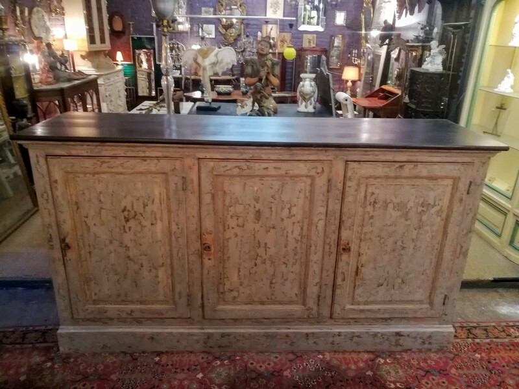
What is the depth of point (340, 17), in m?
6.505
